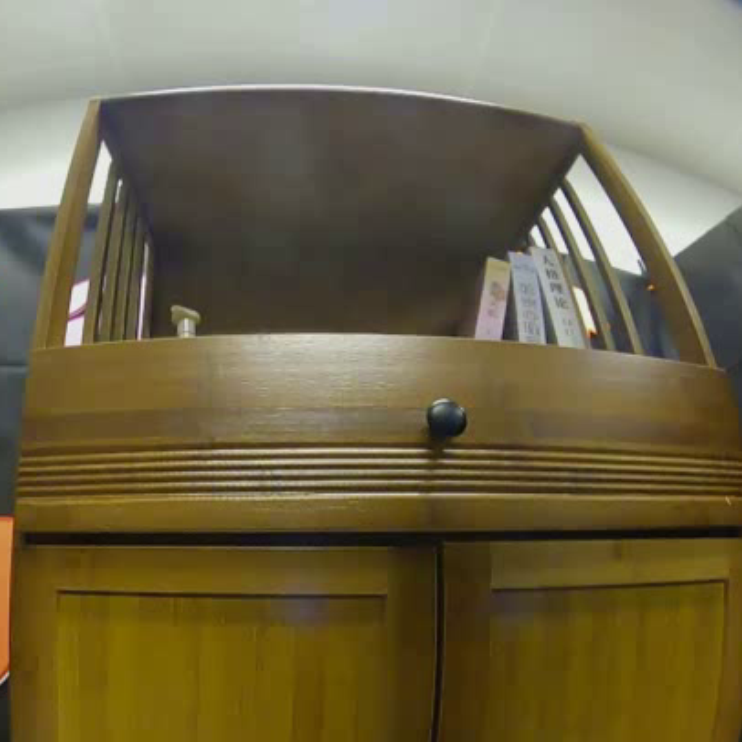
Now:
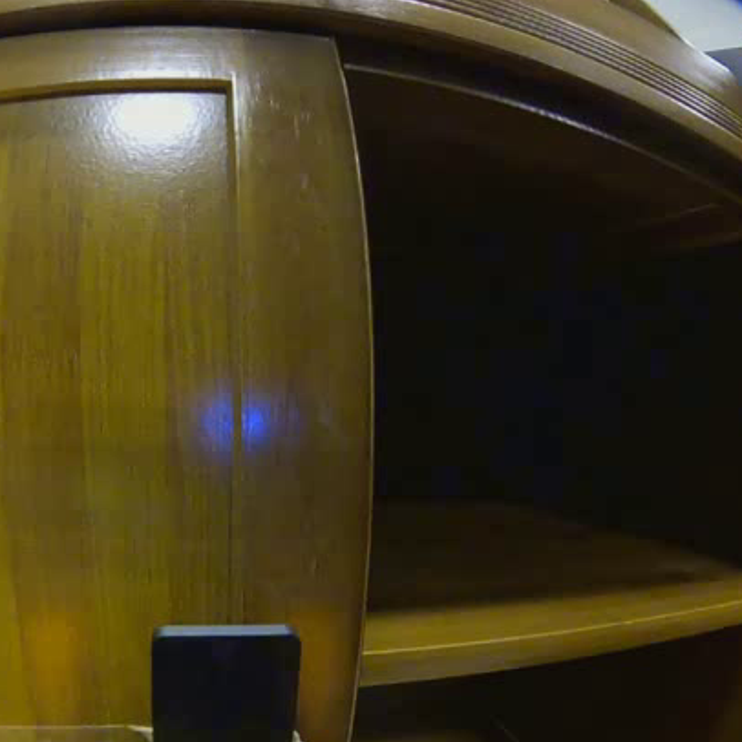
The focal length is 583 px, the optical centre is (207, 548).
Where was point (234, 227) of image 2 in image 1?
[364, 681]
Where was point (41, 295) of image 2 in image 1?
[286, 710]
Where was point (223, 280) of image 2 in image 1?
[358, 705]
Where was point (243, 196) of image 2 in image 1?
[368, 666]
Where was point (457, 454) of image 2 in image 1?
hidden
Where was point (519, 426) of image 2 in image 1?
hidden
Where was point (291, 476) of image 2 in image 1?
out of view
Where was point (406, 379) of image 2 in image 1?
hidden
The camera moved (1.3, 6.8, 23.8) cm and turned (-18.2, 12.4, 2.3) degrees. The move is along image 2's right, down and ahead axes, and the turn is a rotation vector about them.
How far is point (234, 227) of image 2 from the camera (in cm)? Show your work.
Same point in image 1: (364, 681)
Lens distortion: too large to triangulate
Estimated depth ≈ 12.7 cm
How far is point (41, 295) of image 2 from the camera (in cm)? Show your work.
Same point in image 1: (286, 710)
Lens distortion: too large to triangulate
Estimated depth ≈ 12.6 cm
